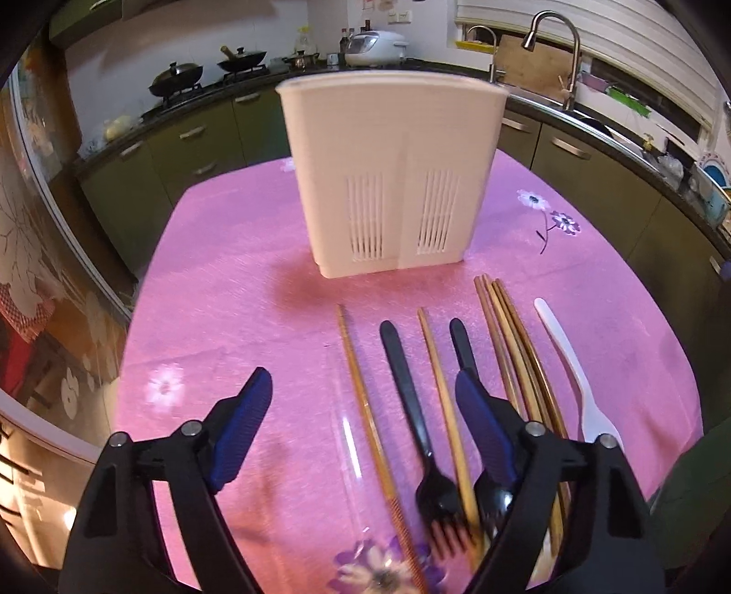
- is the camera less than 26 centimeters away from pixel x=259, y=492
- Yes
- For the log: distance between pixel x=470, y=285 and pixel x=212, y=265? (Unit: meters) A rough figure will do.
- 0.25 meters
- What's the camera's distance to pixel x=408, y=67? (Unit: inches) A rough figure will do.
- 40 inches
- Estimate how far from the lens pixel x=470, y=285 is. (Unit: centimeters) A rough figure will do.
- 23 centimeters
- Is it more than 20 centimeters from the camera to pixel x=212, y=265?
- Yes
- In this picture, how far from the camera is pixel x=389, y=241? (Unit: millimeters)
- 212 millimeters
